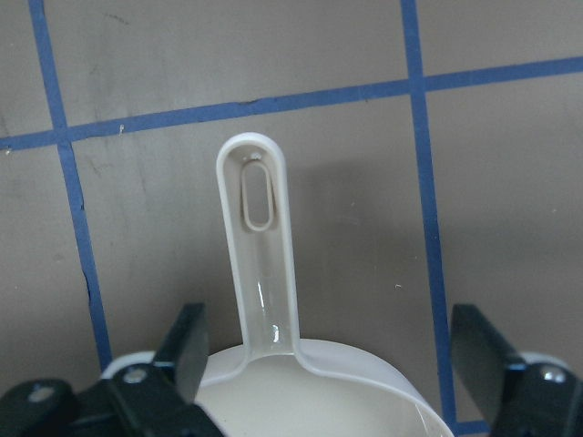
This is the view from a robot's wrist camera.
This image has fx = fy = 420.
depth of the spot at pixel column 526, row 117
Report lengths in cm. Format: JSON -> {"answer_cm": 26.8}
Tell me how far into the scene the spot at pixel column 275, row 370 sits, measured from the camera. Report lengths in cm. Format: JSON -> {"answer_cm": 28.9}
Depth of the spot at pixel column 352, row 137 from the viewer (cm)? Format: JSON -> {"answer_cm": 27.3}
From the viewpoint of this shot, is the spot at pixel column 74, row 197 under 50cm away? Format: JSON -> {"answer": true}
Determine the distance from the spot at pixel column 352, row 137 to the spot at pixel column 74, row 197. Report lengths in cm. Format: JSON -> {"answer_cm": 19.0}
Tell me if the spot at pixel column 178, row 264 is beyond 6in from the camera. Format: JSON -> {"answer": true}
